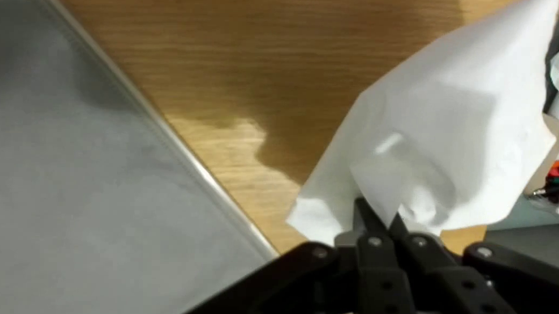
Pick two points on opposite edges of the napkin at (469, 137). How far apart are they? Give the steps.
True span ≈ 6.9 cm
Endpoints: (380, 78), (530, 177)
Apparent span = √((530 - 380)² + (177 - 78)²) = 180 px
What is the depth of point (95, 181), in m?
0.174
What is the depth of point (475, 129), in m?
0.129
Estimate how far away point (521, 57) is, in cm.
12.4
